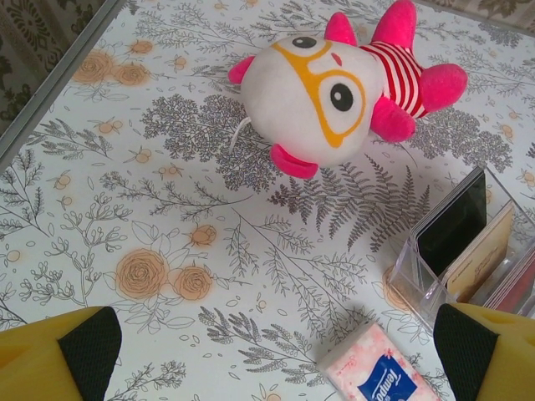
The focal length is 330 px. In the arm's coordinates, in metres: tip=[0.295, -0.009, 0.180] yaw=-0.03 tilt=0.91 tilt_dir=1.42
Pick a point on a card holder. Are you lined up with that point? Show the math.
Card holder: at (415, 281)
Spot straight below the gripper: (244, 342)
Error right in the image ~ 0.123 m
Error up in the image ~ 0.039 m
Image right, in the arm's axes = (cos(yaw), sin(yaw)) = (cos(-0.03), sin(-0.03)) = (1.000, -0.030)
Image up, in the arm's axes = (-sin(yaw), cos(yaw)) = (0.030, 1.000)
Move = error right * image right + error up * image up = 0.123 * (1.000, -0.030) + 0.039 * (0.030, 1.000) = (0.124, 0.035) m
Goal = tip + move = (0.295, -0.009) + (0.124, 0.035) = (0.419, 0.026) m
Length of the move = sqrt(0.124**2 + 0.035**2) = 0.129 m
Lined up (within 0.02 m)? 0.129 >= 0.02, so no
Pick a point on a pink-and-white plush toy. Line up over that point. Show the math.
Pink-and-white plush toy: at (316, 93)
Spot straight below the gripper: (244, 342)
Error right in the image ~ 0.045 m
Error up in the image ~ 0.166 m
Image right, in the arm's axes = (cos(yaw), sin(yaw)) = (cos(-0.03), sin(-0.03)) = (1.000, -0.030)
Image up, in the arm's axes = (-sin(yaw), cos(yaw)) = (0.030, 1.000)
Move = error right * image right + error up * image up = 0.045 * (1.000, -0.030) + 0.166 * (0.030, 1.000) = (0.050, 0.165) m
Goal = tip + move = (0.295, -0.009) + (0.050, 0.165) = (0.345, 0.156) m
Length of the move = sqrt(0.050**2 + 0.165**2) = 0.172 m
Lined up before moving (within 0.02 m)? 0.172 >= 0.02, so no
